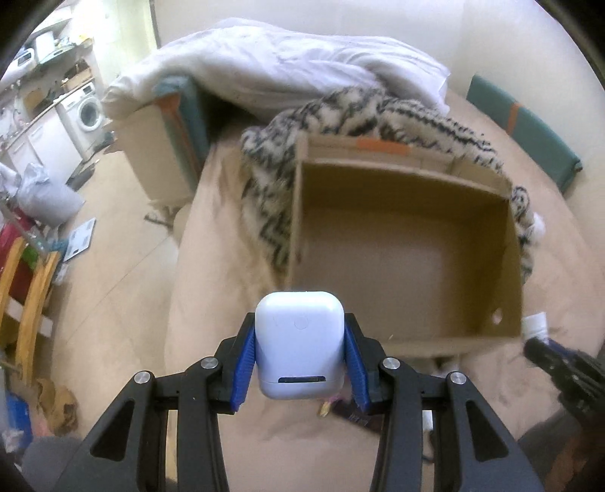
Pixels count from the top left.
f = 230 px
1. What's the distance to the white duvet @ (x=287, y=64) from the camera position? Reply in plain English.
It's about 38.9 cm away.
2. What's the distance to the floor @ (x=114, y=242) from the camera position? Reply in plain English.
It's about 93.1 cm away.
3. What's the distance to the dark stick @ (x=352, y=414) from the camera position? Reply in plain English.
It's about 22.0 cm away.
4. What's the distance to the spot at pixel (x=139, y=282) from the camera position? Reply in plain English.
It's about 82.2 cm away.
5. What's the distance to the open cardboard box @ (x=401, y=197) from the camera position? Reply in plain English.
It's about 26.9 cm away.
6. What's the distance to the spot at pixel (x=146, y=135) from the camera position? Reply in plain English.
It's about 56.2 cm away.
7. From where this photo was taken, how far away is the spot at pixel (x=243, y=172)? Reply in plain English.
Roughly 44.0 cm from the viewpoint.
